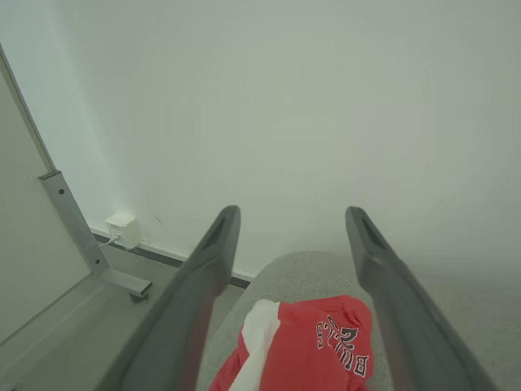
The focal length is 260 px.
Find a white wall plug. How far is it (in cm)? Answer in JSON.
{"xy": [123, 229], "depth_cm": 76.5}
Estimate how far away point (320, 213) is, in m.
0.52
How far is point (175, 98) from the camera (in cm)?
54.2
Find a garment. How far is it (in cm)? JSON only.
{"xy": [310, 348], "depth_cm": 21.2}
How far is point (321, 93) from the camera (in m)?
0.43
